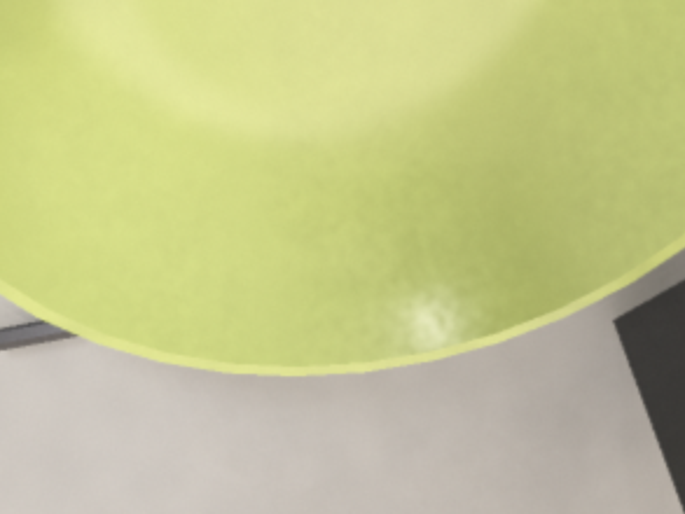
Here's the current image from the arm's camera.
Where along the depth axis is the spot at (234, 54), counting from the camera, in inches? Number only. 9.0
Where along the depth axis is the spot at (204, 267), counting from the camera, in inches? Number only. 9.6
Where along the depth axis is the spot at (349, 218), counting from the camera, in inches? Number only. 9.9
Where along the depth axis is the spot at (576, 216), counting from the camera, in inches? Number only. 9.6
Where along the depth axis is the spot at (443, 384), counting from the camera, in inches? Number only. 12.6
